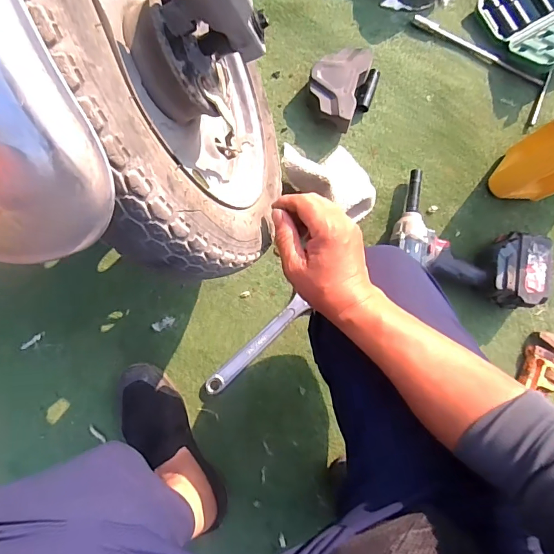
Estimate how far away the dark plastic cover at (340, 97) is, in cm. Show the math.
Endpoints: (367, 48), (338, 130)
True span ≈ 15.4 cm
Span in the image = √((367 - 338)² + (130 - 48)²) = 87 px
Focal length ≈ 420 px
Distance from the camera = focal length · true span / span in the image = 420 · 15.4 / 87 = 74.3 cm
